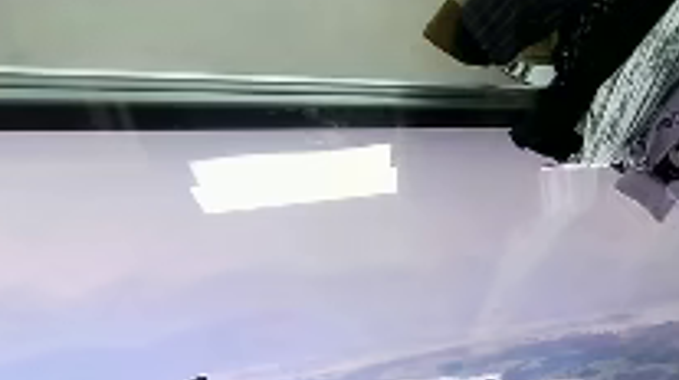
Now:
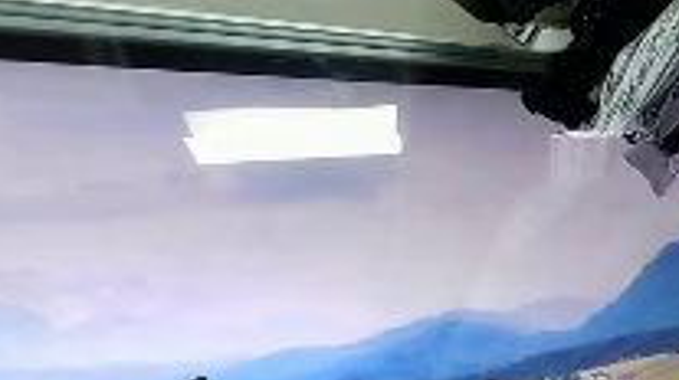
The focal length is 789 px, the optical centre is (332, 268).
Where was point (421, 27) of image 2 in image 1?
[410, 73]
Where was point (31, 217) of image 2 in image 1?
[49, 274]
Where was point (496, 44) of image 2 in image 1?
[484, 84]
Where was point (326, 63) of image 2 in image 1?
[320, 114]
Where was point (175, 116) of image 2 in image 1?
[179, 170]
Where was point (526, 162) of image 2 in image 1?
[518, 195]
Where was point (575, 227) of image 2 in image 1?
[569, 255]
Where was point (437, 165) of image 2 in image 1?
[432, 203]
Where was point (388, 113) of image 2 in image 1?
[383, 156]
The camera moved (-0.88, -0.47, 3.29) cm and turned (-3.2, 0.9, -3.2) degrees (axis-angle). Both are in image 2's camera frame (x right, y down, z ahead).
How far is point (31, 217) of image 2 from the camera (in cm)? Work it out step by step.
Match in image 1: (49, 274)
Lens distortion: small
Without the rotation = (49, 274) rotated by (3.2, -0.9, 3.2) degrees = (36, 214)
Shift in x = 36 - 31 = 5 px, too small to triangulate
Estimated depth ≈ 57.9 cm
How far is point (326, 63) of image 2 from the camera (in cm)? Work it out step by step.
Match in image 1: (320, 114)
Lens distortion: small
Without the rotation = (320, 114) rotated by (3.2, -0.9, 3.2) degrees = (317, 67)
Shift in x = 317 - 326 = -9 px, too small to triangulate
Estimated depth ≈ 85.4 cm
